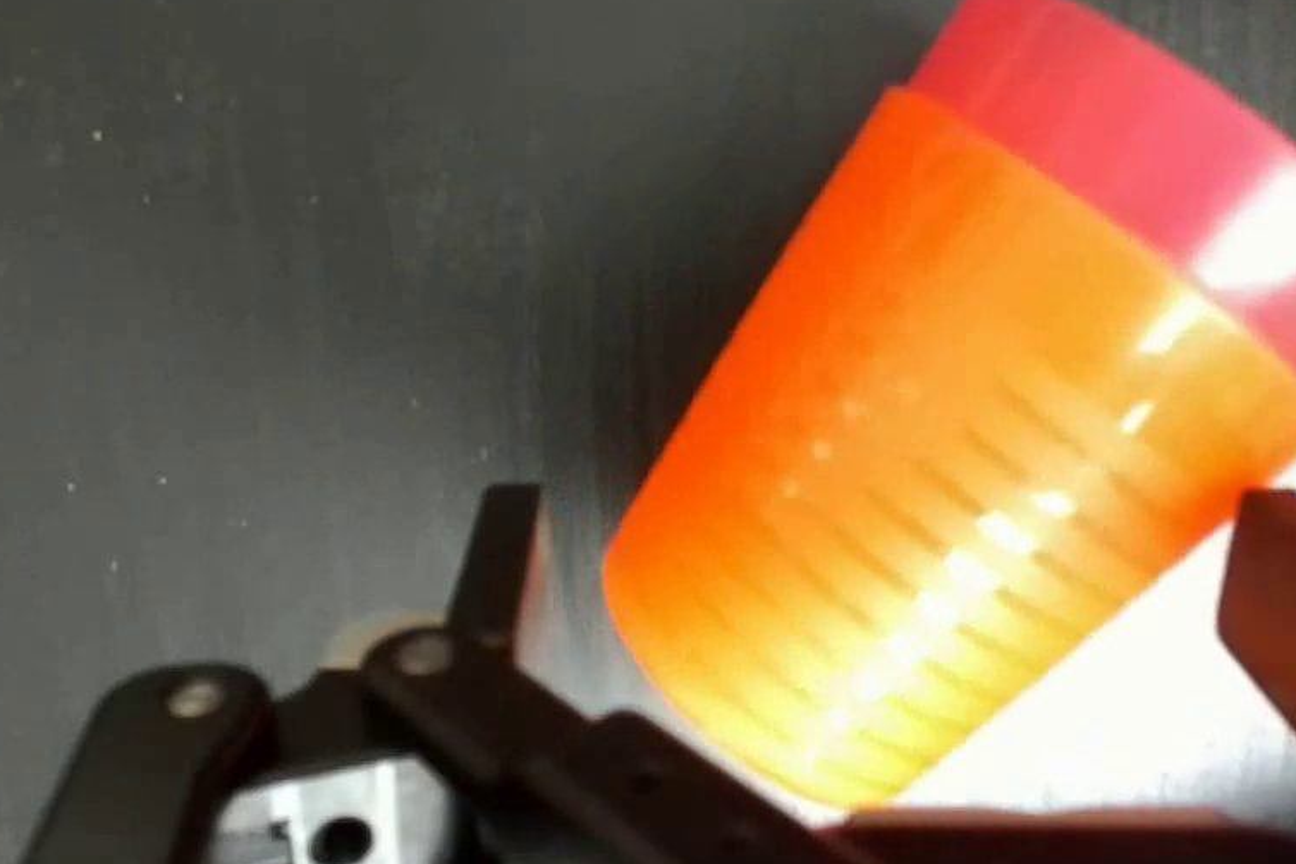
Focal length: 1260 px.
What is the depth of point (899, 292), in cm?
14.6
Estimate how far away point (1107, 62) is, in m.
0.14
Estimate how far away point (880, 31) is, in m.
0.21
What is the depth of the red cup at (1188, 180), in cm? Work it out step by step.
True size ≈ 1.7 cm
Opposite edges: (1144, 241), (1243, 105)
Apparent size = √((1243 - 1144)² + (241 - 105)²) = 168 px
Distance from the camera = focal length × true size / apparent size = 1260 × 1.7 / 168 = 12.8 cm
